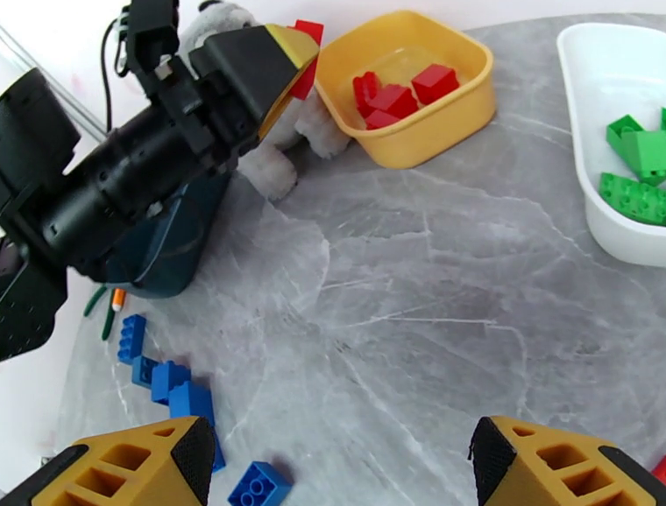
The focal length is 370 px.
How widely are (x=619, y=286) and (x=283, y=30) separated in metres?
0.270

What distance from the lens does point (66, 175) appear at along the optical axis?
0.547 ft

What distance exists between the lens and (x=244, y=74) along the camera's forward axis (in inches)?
6.69

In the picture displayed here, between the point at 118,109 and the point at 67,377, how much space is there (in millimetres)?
561

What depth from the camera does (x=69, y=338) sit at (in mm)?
605

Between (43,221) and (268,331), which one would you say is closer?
(43,221)

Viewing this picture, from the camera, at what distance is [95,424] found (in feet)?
1.350

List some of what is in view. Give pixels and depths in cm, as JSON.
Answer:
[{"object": "tabletop", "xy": [401, 277], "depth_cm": 29.1}]

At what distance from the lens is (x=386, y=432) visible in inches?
9.22

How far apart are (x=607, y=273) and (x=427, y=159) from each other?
0.194m

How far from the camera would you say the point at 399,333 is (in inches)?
10.58

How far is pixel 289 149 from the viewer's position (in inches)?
18.06

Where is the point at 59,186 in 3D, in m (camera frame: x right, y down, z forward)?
(-0.156, -0.038, 0.161)

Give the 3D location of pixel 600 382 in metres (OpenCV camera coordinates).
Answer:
(0.170, 0.082, 0.174)

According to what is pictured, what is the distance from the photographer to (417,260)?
291mm

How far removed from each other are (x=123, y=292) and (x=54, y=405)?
35.5 cm

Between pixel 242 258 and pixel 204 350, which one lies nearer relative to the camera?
pixel 204 350

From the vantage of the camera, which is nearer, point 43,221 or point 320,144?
point 43,221
